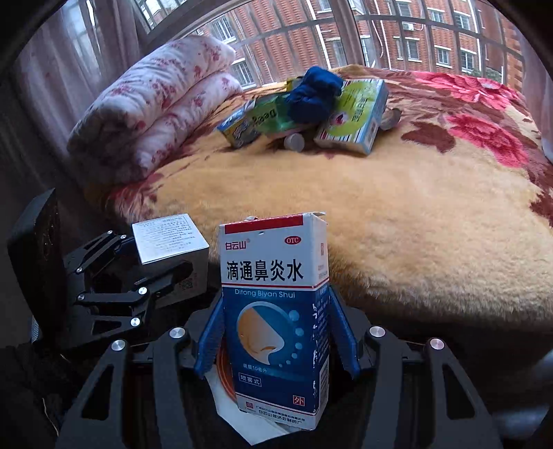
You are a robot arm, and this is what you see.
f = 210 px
Depth reading at the point at (251, 181)?
Answer: about 26.8 centimeters
What's the camera's distance to the point at (293, 207)?
Answer: about 20.9 centimeters
Along the viewing direction, how far away is the point at (362, 341)?
Answer: about 7.1 centimeters
Along the viewing direction, how far away is the point at (188, 293)?
Answer: about 18.1 centimeters
Please report the distance between the lens and the point at (261, 296).
Answer: about 9.2 centimeters
Need depth of the point at (428, 134) from the camera.
Answer: about 25.7 centimeters
Distance, the point at (362, 341) to the point at (188, 293)?
Answer: about 16.0 centimeters
